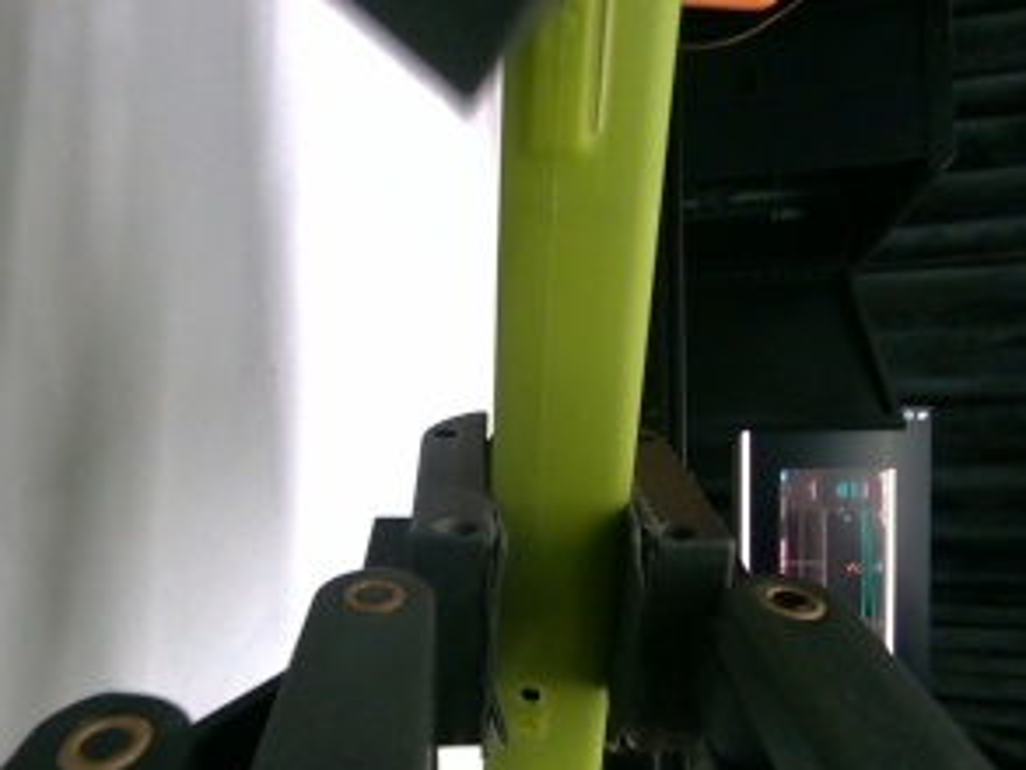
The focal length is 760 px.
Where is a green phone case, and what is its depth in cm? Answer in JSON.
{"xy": [590, 78], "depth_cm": 6.9}
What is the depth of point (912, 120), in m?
0.89
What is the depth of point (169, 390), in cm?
16.1
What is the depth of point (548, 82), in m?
0.07
